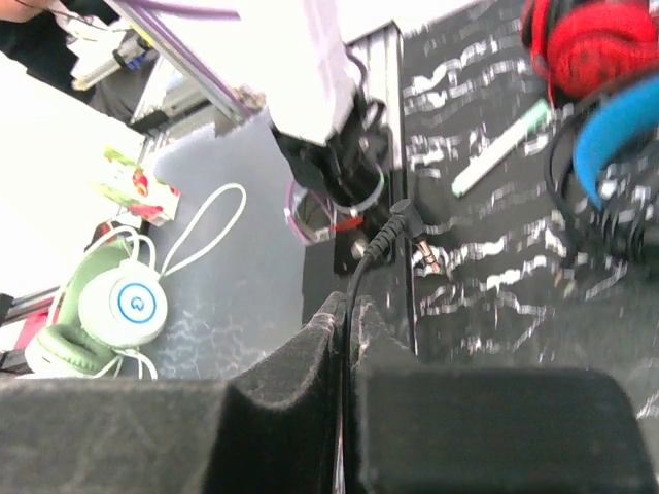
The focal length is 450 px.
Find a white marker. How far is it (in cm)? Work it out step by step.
Position in the image: (496, 154)
Edge pixels: (452, 191), (548, 105)
Size in the image = sqrt((548 - 452)^2 + (191 - 105)^2) = 129 px
Real size ≈ 12.7 cm
Distance from the camera = focal length * real size / size in the image = 450 * 12.7 / 129 = 44.3 cm
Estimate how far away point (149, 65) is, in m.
1.119
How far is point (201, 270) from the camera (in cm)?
60.1
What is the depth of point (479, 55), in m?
0.532
